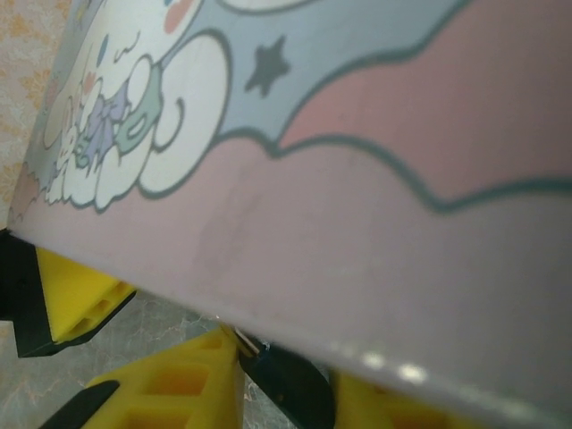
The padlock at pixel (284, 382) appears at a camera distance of 3.2 inches.
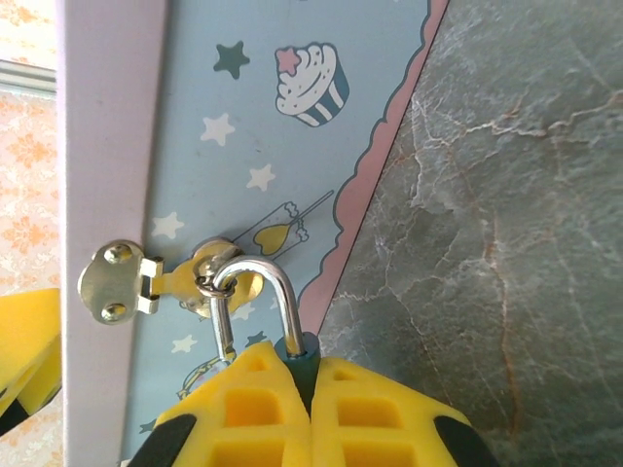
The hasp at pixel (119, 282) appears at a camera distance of 3.5 inches.
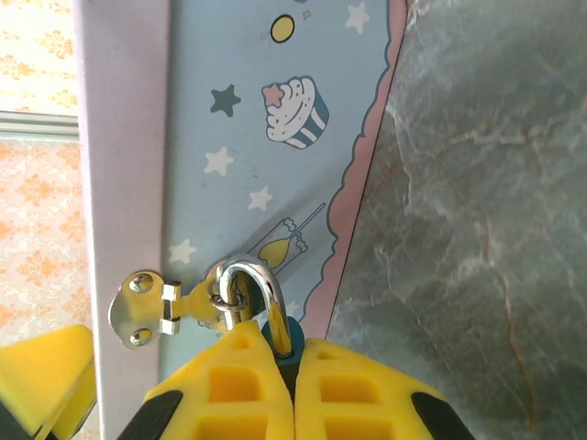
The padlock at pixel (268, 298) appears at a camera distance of 3.4 inches.
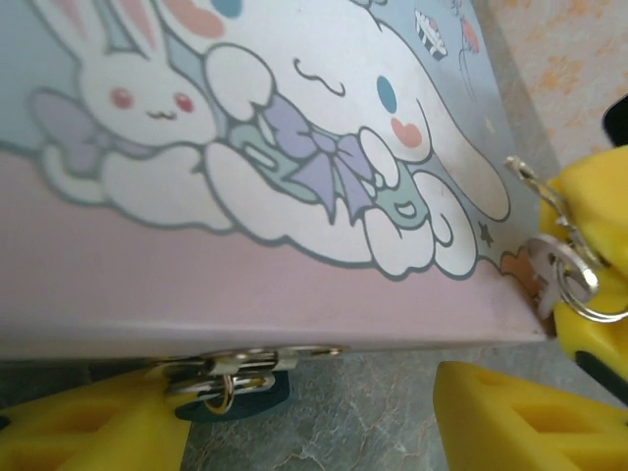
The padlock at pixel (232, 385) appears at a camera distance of 2.7 inches.
